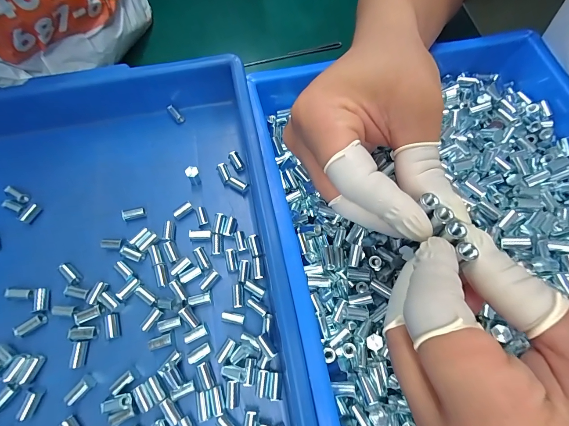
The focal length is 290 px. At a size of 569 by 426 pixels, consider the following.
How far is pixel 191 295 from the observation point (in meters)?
0.215

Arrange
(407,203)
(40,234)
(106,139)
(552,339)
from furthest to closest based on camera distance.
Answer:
(106,139), (40,234), (407,203), (552,339)

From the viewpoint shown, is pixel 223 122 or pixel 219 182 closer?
pixel 219 182

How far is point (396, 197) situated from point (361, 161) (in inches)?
0.91

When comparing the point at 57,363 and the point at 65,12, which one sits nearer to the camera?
the point at 57,363

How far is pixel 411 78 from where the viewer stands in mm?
143

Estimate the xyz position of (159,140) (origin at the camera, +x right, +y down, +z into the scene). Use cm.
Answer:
(-12.1, -7.0, 27.6)

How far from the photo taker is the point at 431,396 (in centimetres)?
9.7

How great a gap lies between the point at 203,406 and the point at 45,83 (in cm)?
28.9

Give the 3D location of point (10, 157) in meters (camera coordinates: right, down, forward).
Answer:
(-0.252, -0.051, 0.263)

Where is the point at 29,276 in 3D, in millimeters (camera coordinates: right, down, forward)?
(-197, 49, 222)

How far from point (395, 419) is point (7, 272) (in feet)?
0.973

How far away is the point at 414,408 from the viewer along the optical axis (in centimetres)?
10.1

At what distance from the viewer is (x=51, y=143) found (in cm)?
27.5

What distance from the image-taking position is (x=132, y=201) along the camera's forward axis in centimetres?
24.7

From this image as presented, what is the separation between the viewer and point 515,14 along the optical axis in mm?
325

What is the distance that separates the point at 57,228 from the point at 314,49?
12.37 inches

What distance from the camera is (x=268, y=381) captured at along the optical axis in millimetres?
196

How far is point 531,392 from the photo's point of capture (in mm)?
78

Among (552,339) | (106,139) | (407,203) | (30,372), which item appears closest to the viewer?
(552,339)

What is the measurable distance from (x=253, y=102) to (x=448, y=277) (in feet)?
0.653

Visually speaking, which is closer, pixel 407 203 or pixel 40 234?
pixel 407 203

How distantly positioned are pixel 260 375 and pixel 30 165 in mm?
273
